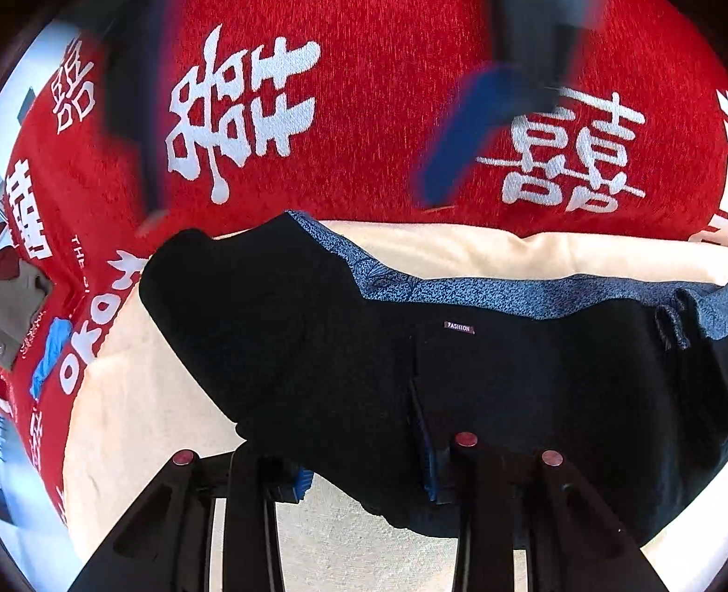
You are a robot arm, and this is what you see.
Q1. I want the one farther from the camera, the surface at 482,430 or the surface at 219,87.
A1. the surface at 219,87

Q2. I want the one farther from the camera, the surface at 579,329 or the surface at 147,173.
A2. the surface at 147,173

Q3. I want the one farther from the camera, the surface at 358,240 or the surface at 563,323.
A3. the surface at 358,240

